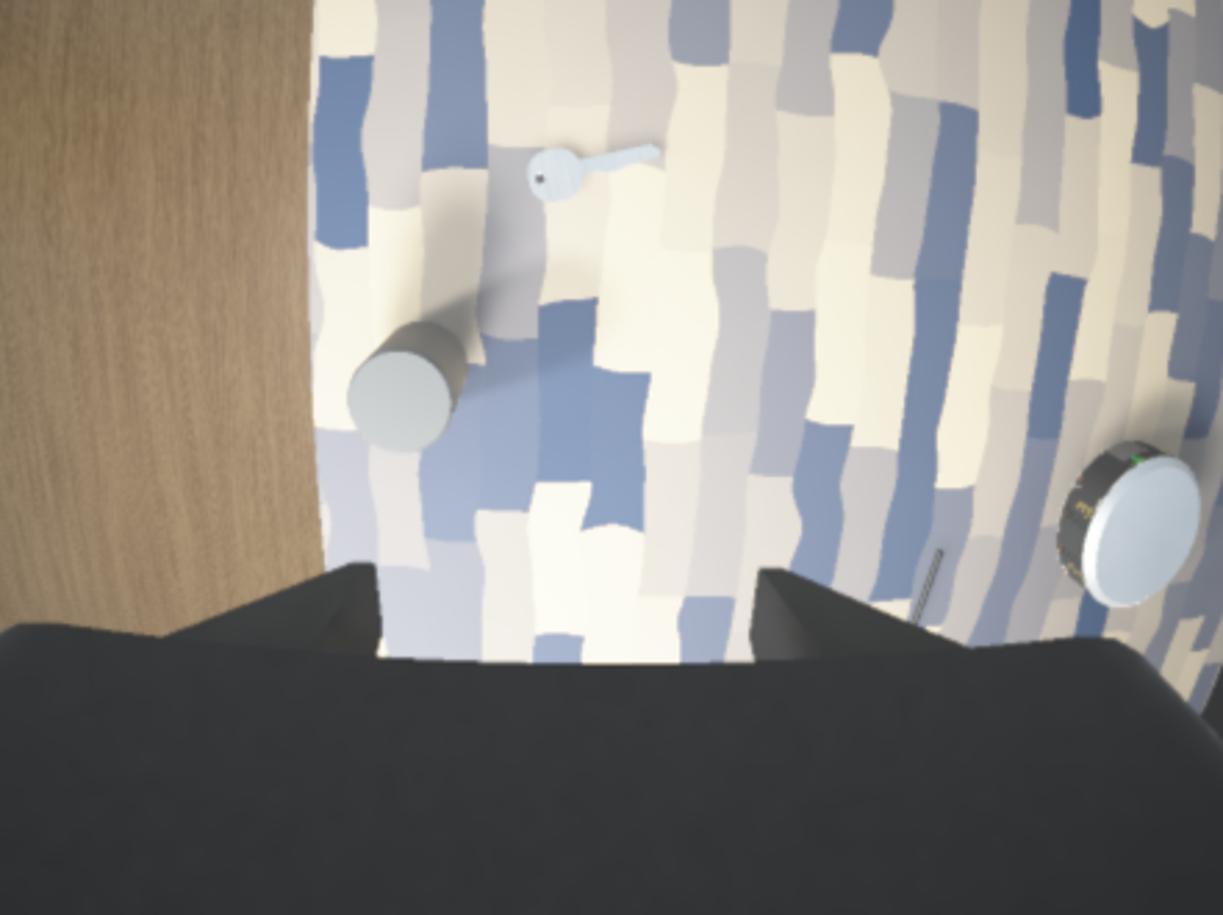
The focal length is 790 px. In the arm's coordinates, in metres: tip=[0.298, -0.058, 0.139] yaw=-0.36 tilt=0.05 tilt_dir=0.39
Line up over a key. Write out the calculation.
Key: pixel (572, 170)
Going straight down, the gripper lands at: (549, 325)
Error right in the picture ≈ 0.009 m
Error up in the picture ≈ 0.063 m
Picture right, in the arm's axes = (cos(yaw), sin(yaw)) = (cos(-0.36), sin(-0.36)) = (0.936, -0.352)
Picture up, in the arm's axes = (-sin(yaw), cos(yaw)) = (0.352, 0.936)
Move = error right × picture right + error up × picture up = 0.009 × (0.936, -0.352) + 0.063 × (0.352, 0.936) = (0.031, 0.056) m
New position = tip + move = (0.298, -0.058) + (0.031, 0.056) = (0.329, -0.002) m
Length of the move = √(0.031² + 0.056²) = 0.064 m
Lined up already (within 0.02 m)? 0.064 ≥ 0.02, so no
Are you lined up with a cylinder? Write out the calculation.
Cylinder: pixel (409, 389)
Going straight down, the gripper lands at: (549, 325)
Error right in the picture ≈ -0.049 m
Error up in the picture ≈ -0.012 m
Picture right, in the arm's axes = (cos(yaw), sin(yaw)) = (cos(-0.36), sin(-0.36)) = (0.936, -0.352)
Picture up, in the arm's axes = (-sin(yaw), cos(yaw)) = (0.352, 0.936)
Move = error right × picture right + error up × picture up = -0.049 × (0.936, -0.352) + (-0.012) × (0.352, 0.936) = (-0.050, 0.006) m
New position = tip + move = (0.298, -0.058) + (-0.050, 0.006) = (0.248, -0.052) m
Length of the move = √((-0.050)² + 0.006²) = 0.050 m
Lined up (within 0.02 m)? 0.050 ≥ 0.02, so no
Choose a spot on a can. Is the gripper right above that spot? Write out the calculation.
Can: pixel (1127, 522)
Going straight down, the gripper lands at: (549, 325)
Error right in the picture ≈ 0.285 m
Error up in the picture ≈ -0.083 m
Picture right, in the arm's axes = (cos(yaw), sin(yaw)) = (cos(-0.36), sin(-0.36)) = (0.936, -0.352)
Picture up, in the arm's axes = (-sin(yaw), cos(yaw)) = (0.352, 0.936)
Move = error right × picture right + error up × picture up = 0.285 × (0.936, -0.352) + (-0.083) × (0.352, 0.936) = (0.238, -0.178) m
New position = tip + move = (0.298, -0.058) + (0.238, -0.178) = (0.536, -0.236) m
Length of the move = √(0.238² + (-0.178)²) = 0.297 m
Lined up (within 0.02 m)? 0.297 ≥ 0.02, so no
